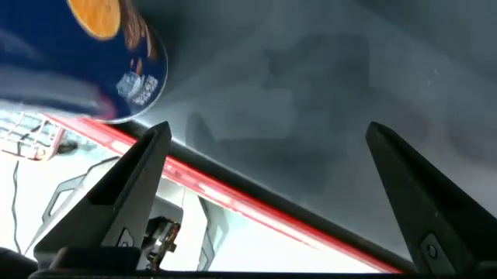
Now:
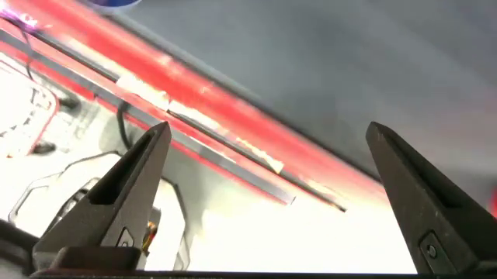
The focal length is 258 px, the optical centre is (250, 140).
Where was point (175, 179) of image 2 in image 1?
hidden
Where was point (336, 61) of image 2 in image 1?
hidden
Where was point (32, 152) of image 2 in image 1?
[56, 152]
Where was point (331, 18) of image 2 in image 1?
[381, 87]
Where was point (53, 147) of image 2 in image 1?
[75, 146]
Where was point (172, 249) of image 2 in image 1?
[196, 243]
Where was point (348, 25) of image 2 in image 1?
[403, 95]
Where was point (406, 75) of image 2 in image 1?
[480, 157]
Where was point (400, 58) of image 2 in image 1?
[472, 134]
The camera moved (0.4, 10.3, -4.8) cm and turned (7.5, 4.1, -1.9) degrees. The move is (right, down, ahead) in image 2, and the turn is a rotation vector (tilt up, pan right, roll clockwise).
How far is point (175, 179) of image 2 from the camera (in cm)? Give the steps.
Same point in image 1: hidden, so can't triangulate
Estimated depth ≈ 104.4 cm
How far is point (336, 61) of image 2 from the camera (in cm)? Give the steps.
Same point in image 1: hidden, so can't triangulate
Estimated depth ≈ 22.9 cm
